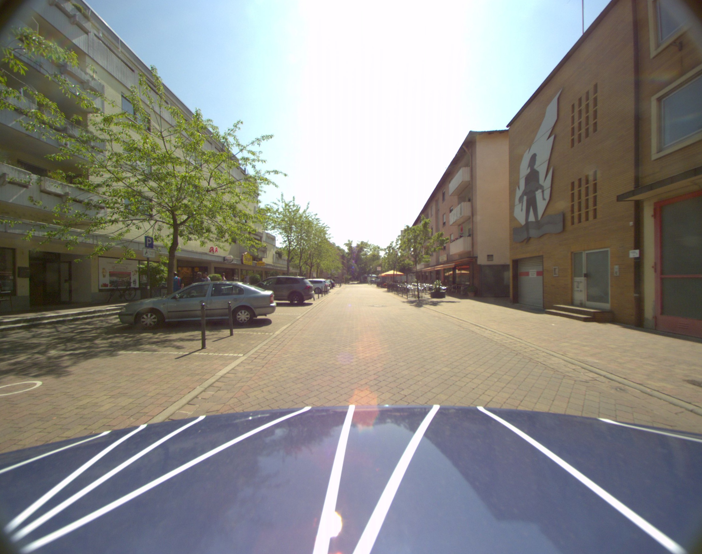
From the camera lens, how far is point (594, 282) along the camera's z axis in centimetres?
867

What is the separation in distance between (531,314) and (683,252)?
196 inches

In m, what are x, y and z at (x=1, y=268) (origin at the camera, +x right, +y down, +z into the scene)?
(-13.26, -0.30, 9.54)

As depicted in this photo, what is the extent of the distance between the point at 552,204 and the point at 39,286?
24411 mm

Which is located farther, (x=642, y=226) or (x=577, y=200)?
(x=577, y=200)

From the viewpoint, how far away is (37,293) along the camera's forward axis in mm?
11700

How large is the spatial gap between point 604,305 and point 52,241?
19.3 m

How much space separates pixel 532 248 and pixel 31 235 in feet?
65.0

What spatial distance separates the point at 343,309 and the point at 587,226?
10.4 metres

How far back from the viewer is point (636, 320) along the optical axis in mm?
7035

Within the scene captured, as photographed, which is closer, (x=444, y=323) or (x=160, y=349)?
(x=160, y=349)

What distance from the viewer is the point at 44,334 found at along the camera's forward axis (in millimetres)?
7295

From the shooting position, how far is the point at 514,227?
44.6 ft

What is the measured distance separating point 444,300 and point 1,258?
849 inches

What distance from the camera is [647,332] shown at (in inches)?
269

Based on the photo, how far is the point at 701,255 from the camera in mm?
5685

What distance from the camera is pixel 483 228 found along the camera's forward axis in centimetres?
1890

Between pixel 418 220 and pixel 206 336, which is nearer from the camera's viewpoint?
pixel 206 336

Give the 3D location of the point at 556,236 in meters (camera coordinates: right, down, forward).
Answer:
(8.53, -1.67, 10.38)

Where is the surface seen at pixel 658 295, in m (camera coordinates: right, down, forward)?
(8.12, 0.50, 6.55)

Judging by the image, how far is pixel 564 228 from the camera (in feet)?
32.4

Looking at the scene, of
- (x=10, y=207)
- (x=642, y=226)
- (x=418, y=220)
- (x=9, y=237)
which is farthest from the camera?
(x=418, y=220)

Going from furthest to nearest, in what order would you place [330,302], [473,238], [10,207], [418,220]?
[418,220] > [473,238] > [330,302] > [10,207]
